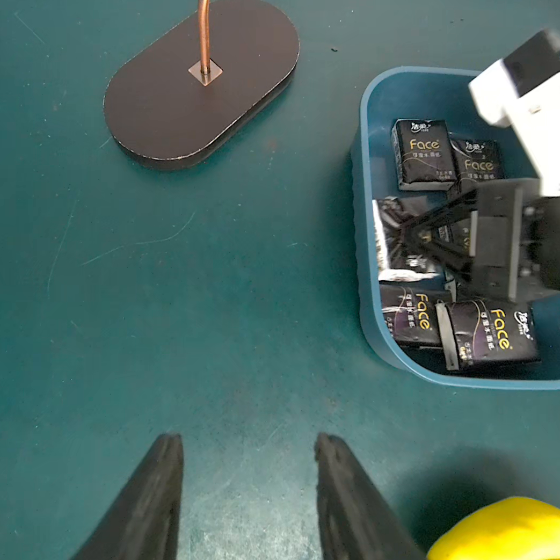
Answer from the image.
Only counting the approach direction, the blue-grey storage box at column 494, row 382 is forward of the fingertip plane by 110 mm.
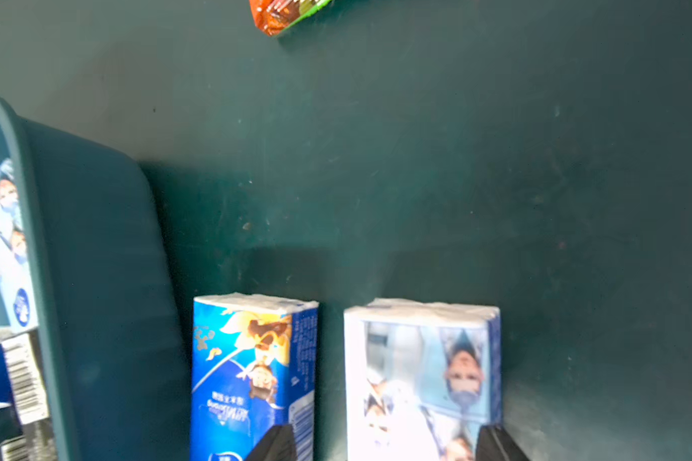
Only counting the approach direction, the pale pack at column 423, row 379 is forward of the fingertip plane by 17 mm.
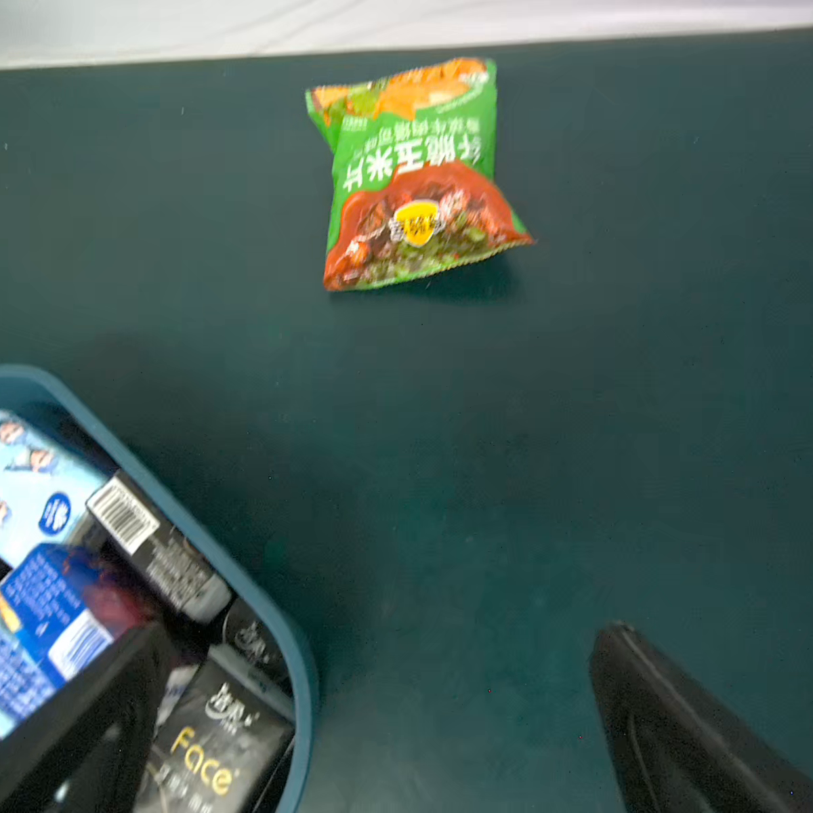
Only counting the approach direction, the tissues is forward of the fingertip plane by 119 mm.
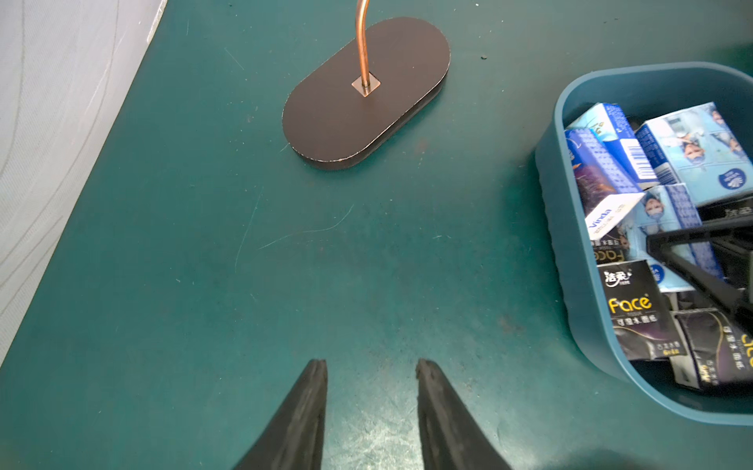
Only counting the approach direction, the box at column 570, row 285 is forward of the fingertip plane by 107 mm.
